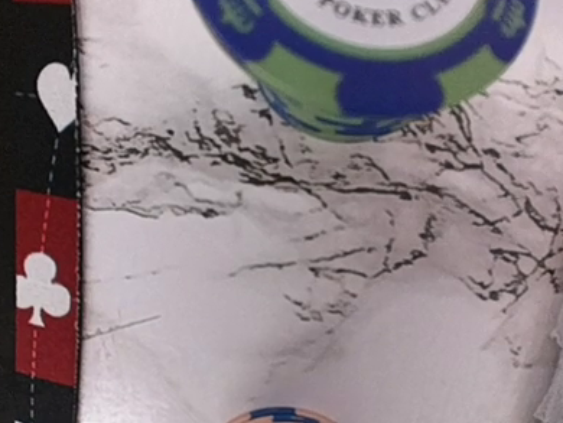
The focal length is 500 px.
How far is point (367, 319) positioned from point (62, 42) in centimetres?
9.0

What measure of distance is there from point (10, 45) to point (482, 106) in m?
0.107

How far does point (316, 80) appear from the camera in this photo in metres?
0.048

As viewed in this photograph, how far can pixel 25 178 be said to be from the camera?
0.099 m

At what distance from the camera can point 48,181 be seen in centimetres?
9.9

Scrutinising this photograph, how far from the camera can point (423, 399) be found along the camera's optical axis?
0.351ft

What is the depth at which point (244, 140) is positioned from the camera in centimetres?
10.3

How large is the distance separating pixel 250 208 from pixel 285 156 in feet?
0.042

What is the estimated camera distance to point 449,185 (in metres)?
0.104

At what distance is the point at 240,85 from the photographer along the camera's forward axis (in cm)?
10.2

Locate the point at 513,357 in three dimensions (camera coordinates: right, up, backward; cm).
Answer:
(5.6, -3.4, -10.7)

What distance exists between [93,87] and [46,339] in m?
0.057

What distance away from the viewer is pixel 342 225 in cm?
10.4

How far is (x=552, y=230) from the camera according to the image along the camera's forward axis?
10.6cm

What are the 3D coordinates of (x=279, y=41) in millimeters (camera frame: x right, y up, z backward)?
(0, 17, -47)

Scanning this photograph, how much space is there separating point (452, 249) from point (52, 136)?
0.090 metres

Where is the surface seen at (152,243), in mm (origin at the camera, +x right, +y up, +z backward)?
(-27, -7, -103)

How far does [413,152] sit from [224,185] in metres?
0.041
